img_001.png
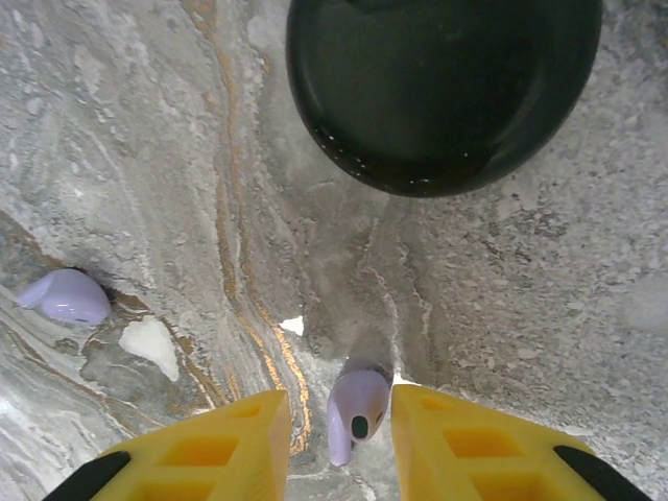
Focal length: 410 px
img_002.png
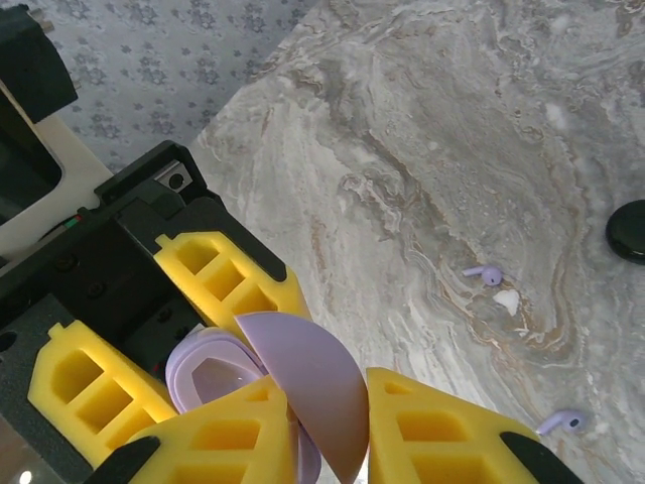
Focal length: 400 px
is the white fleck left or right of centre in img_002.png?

Right

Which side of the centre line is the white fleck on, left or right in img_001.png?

Left

